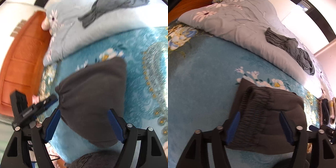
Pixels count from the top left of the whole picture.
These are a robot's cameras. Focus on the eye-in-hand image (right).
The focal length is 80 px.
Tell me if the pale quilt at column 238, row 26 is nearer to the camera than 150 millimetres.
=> No.
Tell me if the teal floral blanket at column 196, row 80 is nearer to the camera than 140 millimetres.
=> No.
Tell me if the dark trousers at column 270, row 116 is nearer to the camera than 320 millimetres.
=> Yes.
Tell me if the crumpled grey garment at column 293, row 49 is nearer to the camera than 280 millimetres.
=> No.
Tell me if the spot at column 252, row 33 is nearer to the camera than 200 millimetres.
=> No.
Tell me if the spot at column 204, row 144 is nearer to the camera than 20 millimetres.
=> No.
